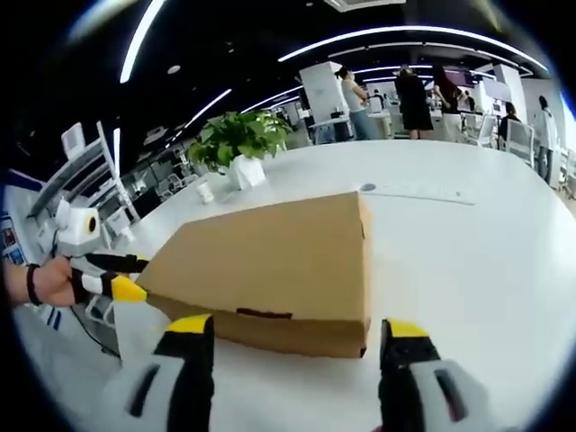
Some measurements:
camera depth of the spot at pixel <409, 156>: 20.5 inches
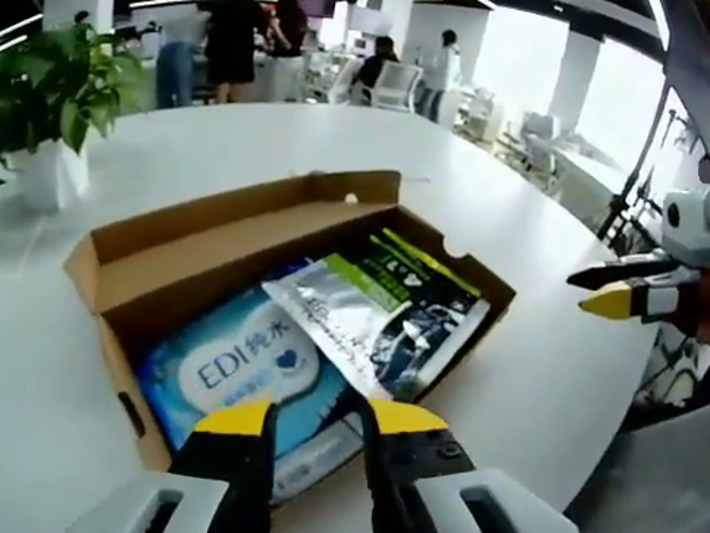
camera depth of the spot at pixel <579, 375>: 11.9 inches
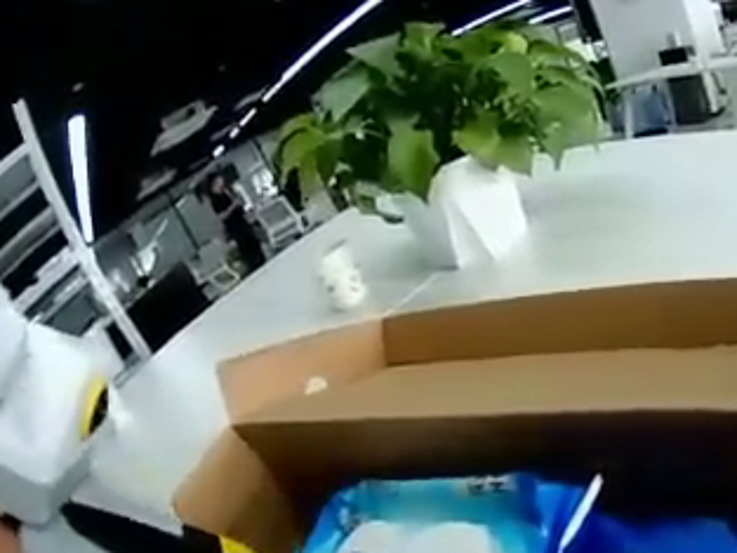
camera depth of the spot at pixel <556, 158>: 22.1 inches
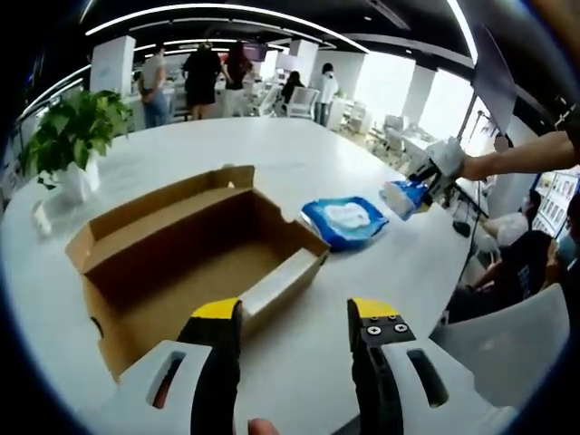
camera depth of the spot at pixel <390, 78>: 150.3 inches
